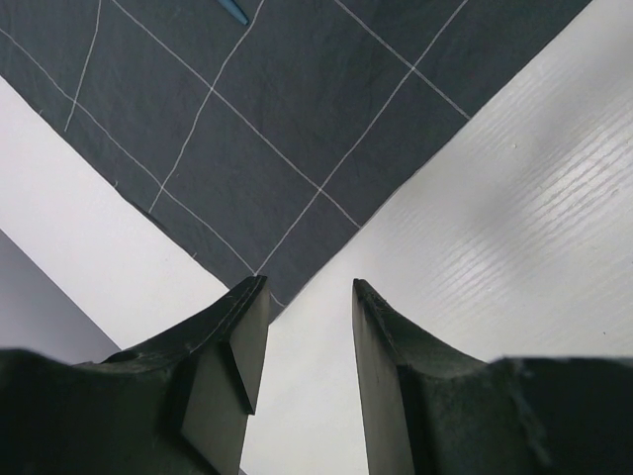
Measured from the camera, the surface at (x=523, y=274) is 22 cm away.
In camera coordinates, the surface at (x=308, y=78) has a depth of 23 cm.
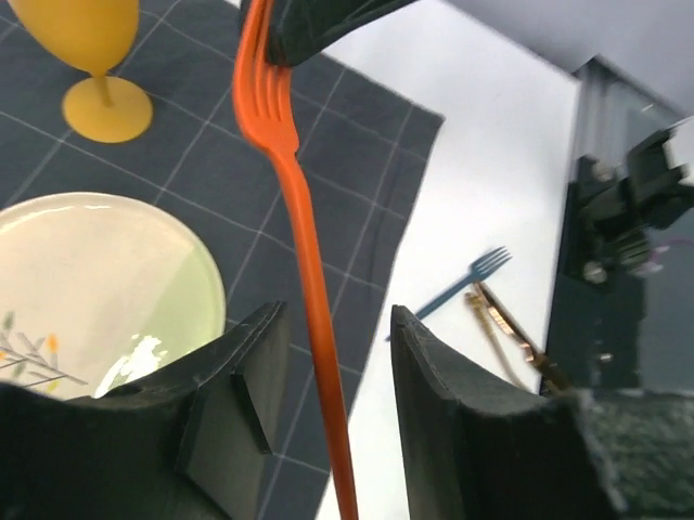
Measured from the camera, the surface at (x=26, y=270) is 33 cm away.
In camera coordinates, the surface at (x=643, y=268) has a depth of 56 cm.
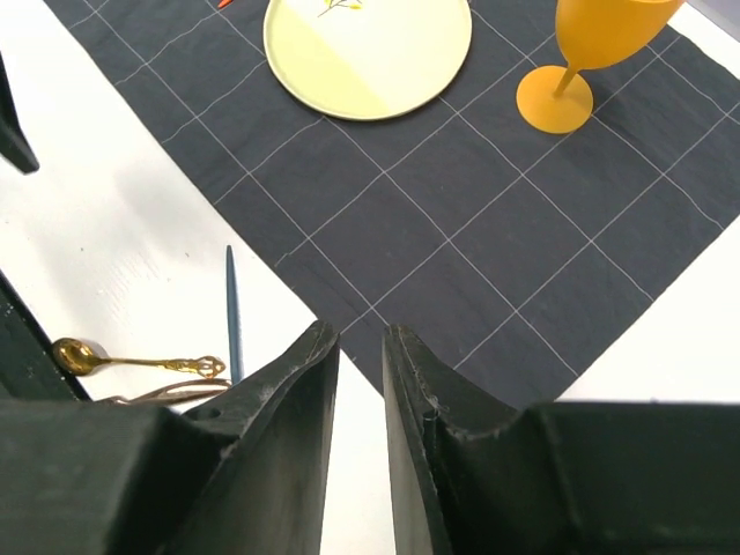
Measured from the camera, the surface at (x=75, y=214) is 44 cm away.
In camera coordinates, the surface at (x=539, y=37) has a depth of 46 cm.
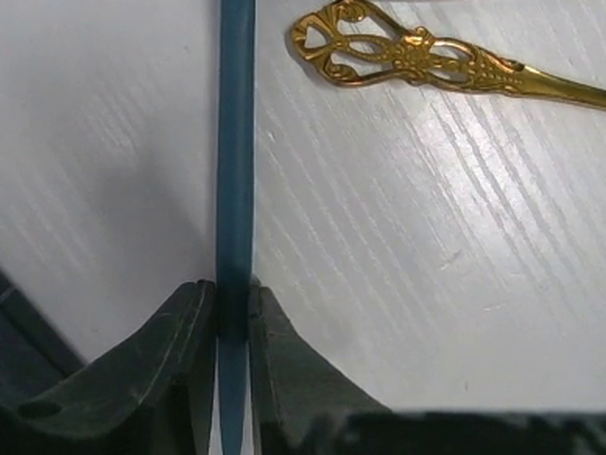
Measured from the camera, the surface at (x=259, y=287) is 14 cm away.
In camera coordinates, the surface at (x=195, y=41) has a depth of 13 cm.
